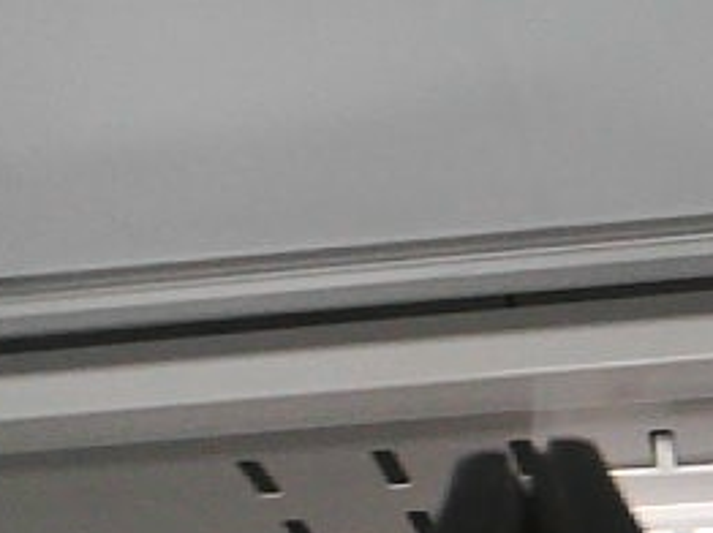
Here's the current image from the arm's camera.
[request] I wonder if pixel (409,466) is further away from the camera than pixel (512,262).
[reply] yes
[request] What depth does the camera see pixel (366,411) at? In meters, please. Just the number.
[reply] 0.350
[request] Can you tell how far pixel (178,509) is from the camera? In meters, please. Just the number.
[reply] 0.422
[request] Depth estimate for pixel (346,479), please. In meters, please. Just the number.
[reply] 0.402
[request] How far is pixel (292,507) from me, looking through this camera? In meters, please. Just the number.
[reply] 0.417
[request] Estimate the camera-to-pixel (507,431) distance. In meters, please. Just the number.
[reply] 0.373
